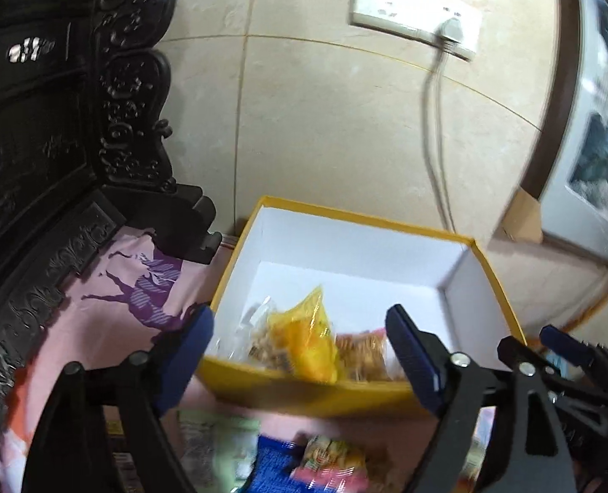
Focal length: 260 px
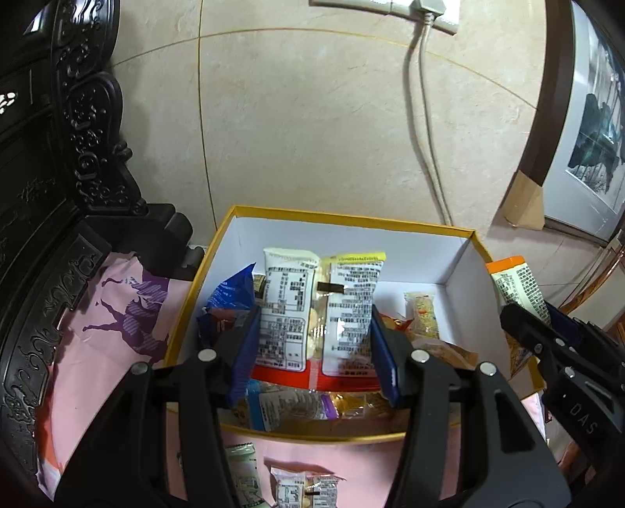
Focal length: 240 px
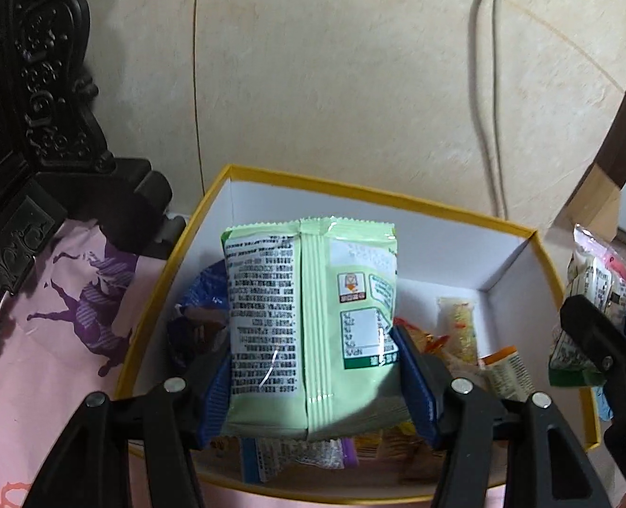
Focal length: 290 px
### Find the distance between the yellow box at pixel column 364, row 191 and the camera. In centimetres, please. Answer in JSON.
{"estimate_cm": 24.1}

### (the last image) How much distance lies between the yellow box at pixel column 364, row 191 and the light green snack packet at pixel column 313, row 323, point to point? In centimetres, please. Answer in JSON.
{"estimate_cm": 16.4}

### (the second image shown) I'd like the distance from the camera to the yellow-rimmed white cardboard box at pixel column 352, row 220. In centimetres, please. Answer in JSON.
{"estimate_cm": 27.4}

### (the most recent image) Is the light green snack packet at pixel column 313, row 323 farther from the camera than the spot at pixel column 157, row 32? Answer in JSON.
{"estimate": false}

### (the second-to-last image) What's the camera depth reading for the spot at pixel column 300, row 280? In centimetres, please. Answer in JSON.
{"estimate_cm": 11.4}

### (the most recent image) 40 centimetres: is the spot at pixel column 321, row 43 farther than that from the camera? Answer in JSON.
{"estimate": false}

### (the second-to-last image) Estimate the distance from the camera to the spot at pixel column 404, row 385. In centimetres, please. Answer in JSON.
{"estimate_cm": 6.4}

